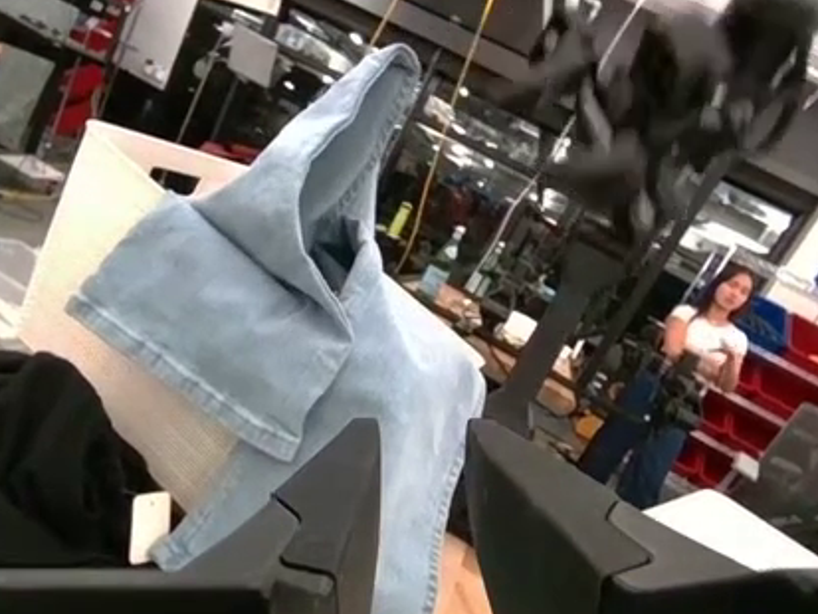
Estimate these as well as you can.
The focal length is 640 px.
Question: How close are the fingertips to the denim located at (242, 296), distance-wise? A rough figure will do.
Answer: 38 centimetres

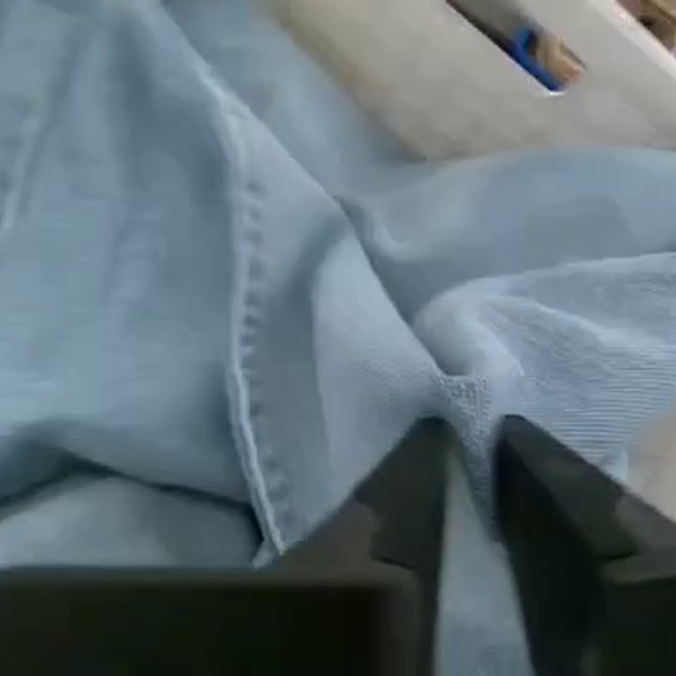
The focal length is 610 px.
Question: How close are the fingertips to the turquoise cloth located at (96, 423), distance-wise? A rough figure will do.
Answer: 10 centimetres

